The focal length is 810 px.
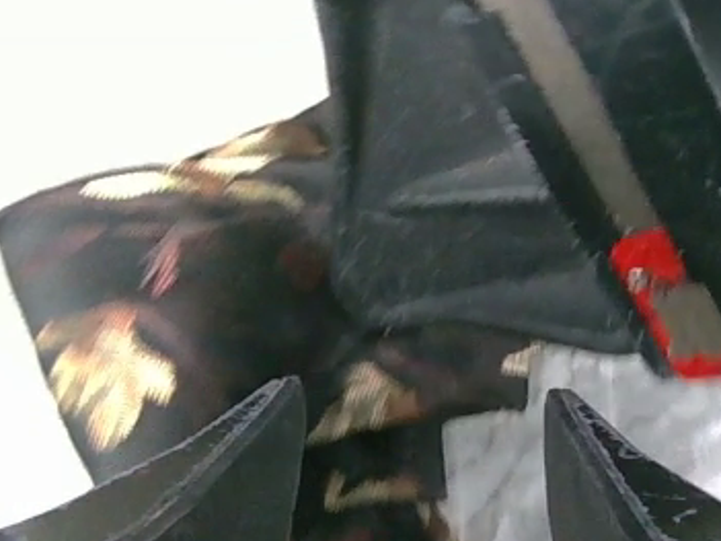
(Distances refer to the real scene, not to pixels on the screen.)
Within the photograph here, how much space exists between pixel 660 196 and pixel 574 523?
0.198ft

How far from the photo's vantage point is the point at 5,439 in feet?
0.612

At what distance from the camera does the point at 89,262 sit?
0.497 ft

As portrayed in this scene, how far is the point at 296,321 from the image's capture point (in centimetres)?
15.8

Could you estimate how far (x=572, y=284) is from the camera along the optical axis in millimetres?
119

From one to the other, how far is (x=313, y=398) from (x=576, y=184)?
9.0 cm

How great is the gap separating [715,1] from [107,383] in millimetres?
114

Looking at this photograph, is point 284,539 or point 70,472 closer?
point 284,539

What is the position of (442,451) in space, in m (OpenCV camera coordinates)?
(0.018, 0.040, 0.177)

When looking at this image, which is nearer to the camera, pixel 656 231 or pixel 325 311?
pixel 656 231

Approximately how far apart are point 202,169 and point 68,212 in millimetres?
26

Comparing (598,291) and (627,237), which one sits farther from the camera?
(598,291)

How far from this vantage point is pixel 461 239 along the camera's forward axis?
13.0 centimetres

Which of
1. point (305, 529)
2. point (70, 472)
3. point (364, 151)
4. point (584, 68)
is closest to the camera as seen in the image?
point (584, 68)

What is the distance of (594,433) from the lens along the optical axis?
0.113 meters

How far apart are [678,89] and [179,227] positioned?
10.7 centimetres

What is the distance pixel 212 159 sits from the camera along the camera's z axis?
0.554 feet

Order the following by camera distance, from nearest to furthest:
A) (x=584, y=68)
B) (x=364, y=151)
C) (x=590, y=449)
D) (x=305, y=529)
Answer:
(x=584, y=68)
(x=590, y=449)
(x=364, y=151)
(x=305, y=529)

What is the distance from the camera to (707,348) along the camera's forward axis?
8.3 centimetres

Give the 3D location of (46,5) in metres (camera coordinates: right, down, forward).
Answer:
(-0.071, -0.060, 0.194)

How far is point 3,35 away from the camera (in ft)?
0.636

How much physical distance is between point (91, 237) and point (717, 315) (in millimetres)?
114

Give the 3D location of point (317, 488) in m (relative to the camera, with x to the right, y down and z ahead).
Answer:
(-0.008, 0.044, 0.163)
